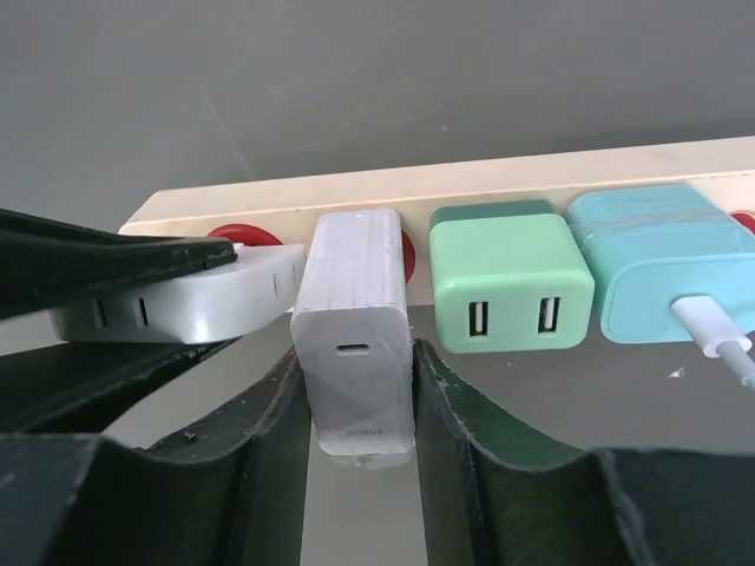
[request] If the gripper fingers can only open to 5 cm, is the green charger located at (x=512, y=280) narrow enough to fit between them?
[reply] yes
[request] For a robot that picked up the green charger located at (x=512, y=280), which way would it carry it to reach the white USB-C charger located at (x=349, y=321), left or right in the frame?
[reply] left
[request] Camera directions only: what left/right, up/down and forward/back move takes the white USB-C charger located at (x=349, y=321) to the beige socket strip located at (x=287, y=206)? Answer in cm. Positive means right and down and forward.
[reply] [-2.3, -3.5, 4.2]
